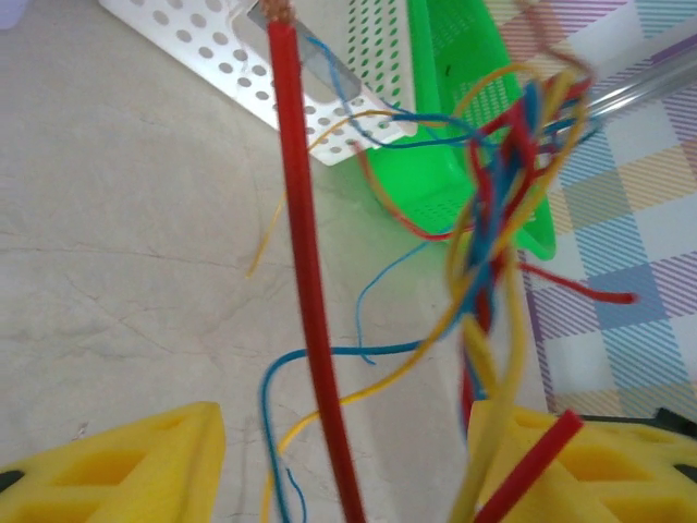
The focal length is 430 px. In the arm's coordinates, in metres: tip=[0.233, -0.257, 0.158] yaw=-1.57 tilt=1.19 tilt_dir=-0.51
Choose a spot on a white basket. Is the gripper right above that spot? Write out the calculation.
White basket: pixel (211, 35)
Spot straight below the gripper: (78, 456)
Offset right in the image ≈ -0.005 m (measured in the arm's xy plane; from this camera angle, the point appears right of the landing spot)
Offset up in the image ≈ 0.219 m
Image right, in the arm's axes = (cos(yaw), sin(yaw)) = (cos(-1.57), sin(-1.57)) = (0.001, -1.000)
Image up, in the arm's axes = (-sin(yaw), cos(yaw)) = (1.000, 0.001)
Move = offset right * image right + offset up * image up = -0.005 * (0.001, -1.000) + 0.219 * (1.000, 0.001) = (0.219, 0.005) m
Target = tip + move = (0.233, -0.257) + (0.219, 0.005) = (0.452, -0.252) m
Distance to move = sqrt(0.219^2 + 0.005^2) = 0.219 m
Lined up (within 0.02 m)? 0.219 >= 0.02, so no
